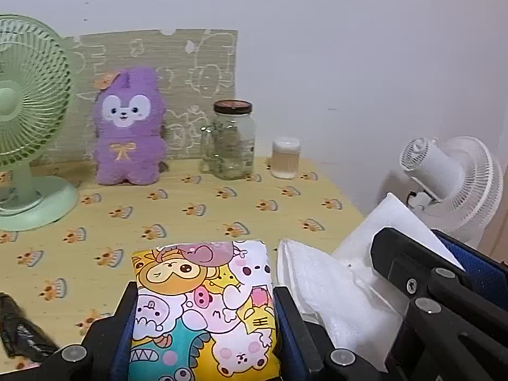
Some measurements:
Would the cartoon-print pack need a longer hook than the purple plush toy to pull it in to the camera?
no

Suppose the planner mirrors the frame horizontally. Which side, right or left, holds the purple plush toy?
right

To fix the centring error on the purple plush toy, should the camera be rotated left or right?
left

